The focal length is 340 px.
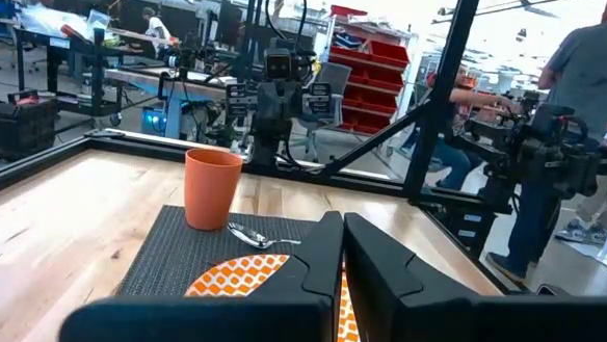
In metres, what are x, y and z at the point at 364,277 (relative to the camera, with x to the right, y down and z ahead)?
(0.015, 0.026, 0.081)

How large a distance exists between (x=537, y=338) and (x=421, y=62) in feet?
15.409

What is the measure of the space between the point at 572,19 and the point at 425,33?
61.48 inches

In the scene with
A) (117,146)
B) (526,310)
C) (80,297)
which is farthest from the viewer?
(117,146)

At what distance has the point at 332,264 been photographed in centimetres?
7.0

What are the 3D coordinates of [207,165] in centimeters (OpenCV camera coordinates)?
(-12.7, -0.7, 45.1)

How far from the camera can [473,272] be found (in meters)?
0.505

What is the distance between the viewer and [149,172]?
0.661 metres

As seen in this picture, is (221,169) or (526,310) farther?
(221,169)

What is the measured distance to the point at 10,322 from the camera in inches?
11.27

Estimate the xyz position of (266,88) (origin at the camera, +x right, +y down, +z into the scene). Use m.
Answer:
(-0.062, -0.140, 0.576)

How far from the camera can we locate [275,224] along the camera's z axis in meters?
0.547

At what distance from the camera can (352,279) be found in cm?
9.1

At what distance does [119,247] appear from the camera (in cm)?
41.2

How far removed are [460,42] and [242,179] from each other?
21.09 inches

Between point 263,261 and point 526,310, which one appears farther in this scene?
point 263,261

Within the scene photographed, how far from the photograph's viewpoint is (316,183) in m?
0.794

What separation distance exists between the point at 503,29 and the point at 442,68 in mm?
4084

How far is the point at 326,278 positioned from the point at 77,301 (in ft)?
1.150

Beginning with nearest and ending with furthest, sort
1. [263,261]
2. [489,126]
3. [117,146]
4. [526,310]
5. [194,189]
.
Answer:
[526,310] < [263,261] < [194,189] < [117,146] < [489,126]

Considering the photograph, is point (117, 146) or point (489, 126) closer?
point (117, 146)

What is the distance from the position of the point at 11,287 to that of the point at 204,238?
20.0cm

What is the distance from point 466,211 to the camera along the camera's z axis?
82.7 centimetres
